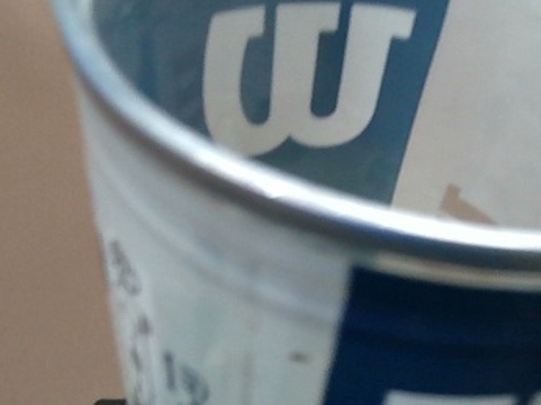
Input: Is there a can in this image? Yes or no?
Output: yes
